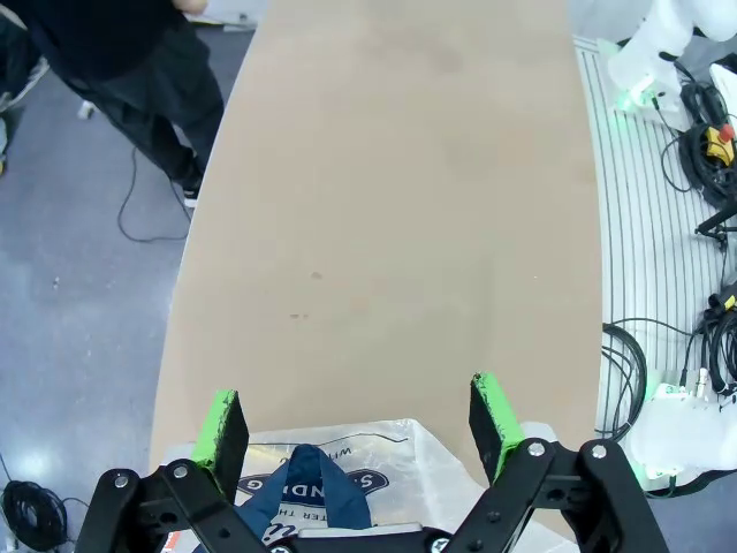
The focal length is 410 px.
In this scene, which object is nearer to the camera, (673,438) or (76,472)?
(673,438)

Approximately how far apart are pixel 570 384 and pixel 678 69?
37.30 inches

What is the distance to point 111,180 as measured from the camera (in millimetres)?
984

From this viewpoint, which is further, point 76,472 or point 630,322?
point 76,472

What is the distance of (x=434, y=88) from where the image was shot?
61.1 centimetres

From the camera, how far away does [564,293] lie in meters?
0.551

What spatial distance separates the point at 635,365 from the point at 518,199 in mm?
342

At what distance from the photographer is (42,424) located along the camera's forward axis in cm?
79.4

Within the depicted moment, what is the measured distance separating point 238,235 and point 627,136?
31.01 inches

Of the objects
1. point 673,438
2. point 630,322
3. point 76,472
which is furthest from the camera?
point 76,472

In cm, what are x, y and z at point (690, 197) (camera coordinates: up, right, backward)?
(21.2, 67.8, -70.2)

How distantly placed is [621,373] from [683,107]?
737mm

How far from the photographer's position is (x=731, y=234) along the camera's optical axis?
0.656 meters

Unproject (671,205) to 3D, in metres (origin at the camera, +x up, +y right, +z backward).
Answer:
(0.186, 0.608, -0.693)

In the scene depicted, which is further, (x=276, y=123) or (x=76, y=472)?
(x=76, y=472)

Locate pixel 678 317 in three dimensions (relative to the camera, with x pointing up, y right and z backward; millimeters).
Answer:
(-40, 563, -633)

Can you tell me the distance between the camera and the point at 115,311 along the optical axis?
34.99 inches

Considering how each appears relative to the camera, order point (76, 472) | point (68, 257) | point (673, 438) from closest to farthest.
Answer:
point (673, 438) < point (76, 472) < point (68, 257)

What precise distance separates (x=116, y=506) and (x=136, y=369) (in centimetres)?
93.8

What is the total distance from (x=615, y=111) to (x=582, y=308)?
0.522 meters

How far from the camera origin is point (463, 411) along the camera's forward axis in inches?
20.03

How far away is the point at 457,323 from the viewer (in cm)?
53.3

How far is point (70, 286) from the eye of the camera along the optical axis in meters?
0.888
